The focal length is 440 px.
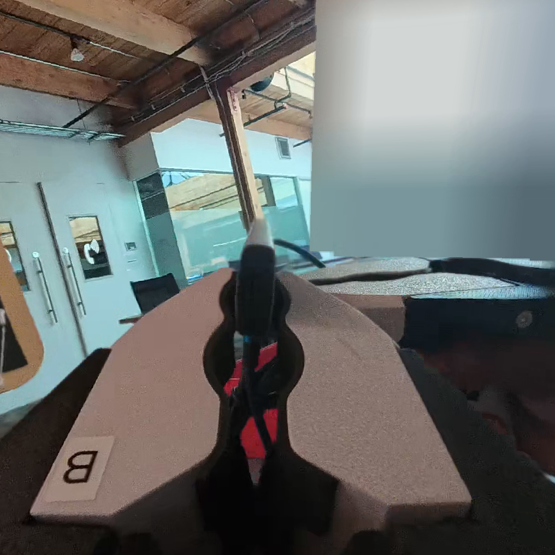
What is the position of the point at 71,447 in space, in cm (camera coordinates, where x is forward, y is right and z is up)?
(7.0, -3.5, -2.9)

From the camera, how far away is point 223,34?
497.9 centimetres

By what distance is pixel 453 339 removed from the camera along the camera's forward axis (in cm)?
14.5

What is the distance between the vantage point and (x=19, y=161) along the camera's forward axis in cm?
488.6

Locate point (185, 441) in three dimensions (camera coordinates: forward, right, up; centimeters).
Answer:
(7.2, -1.6, -2.8)

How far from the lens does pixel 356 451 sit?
0.071 m

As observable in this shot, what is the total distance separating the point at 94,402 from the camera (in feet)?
0.258

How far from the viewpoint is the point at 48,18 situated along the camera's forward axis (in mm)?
3989

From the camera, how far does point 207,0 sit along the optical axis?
4.404 m

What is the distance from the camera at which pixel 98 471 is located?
6.6 centimetres

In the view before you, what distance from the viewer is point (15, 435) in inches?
2.82
